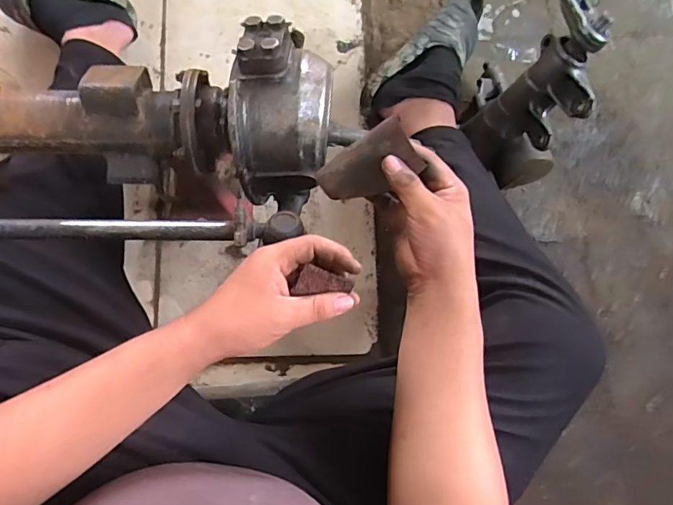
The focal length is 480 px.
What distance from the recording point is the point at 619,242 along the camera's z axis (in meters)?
0.851

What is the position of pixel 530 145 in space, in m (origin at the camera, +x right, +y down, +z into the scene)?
(0.295, -0.163, 0.744)

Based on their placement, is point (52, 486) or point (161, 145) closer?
point (52, 486)

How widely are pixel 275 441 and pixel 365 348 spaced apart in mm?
356

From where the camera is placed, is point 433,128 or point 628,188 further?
point 628,188

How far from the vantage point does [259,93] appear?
50.0 centimetres

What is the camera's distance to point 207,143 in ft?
1.786

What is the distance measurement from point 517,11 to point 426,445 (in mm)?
820

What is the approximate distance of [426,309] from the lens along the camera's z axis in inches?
17.79

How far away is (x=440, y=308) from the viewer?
442mm

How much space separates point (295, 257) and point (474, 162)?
0.406 meters

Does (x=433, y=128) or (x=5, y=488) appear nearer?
(x=5, y=488)

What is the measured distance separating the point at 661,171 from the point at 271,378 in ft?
2.542

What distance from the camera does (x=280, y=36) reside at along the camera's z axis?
1.616 feet

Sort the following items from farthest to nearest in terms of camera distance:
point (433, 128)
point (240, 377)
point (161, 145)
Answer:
point (240, 377), point (433, 128), point (161, 145)

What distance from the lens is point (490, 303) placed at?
0.571 m

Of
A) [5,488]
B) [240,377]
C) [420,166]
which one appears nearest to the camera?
[5,488]

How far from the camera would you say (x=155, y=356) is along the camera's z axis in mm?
372

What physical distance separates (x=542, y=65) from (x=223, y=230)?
1.618 feet

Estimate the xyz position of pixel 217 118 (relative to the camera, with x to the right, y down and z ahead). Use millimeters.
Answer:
(-139, -156, 545)

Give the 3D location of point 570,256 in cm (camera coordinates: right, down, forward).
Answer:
(40.9, 0.7, 85.9)

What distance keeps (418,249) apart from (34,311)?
0.419 metres

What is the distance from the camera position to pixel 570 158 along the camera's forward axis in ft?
2.882
